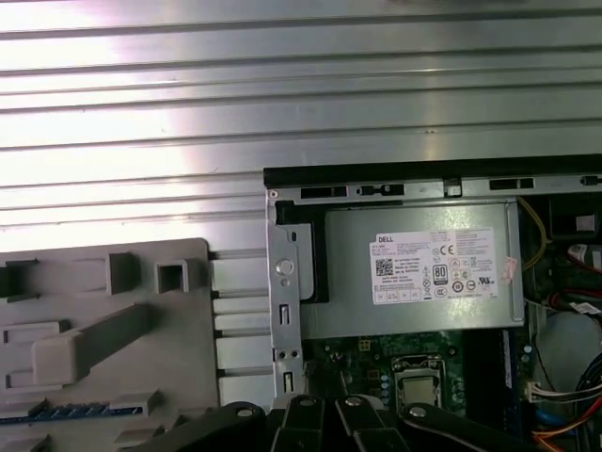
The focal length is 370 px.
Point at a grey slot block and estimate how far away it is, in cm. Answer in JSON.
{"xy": [174, 275], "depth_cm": 35.7}
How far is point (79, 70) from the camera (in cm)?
38.3
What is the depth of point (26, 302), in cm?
36.7
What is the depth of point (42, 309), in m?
0.367
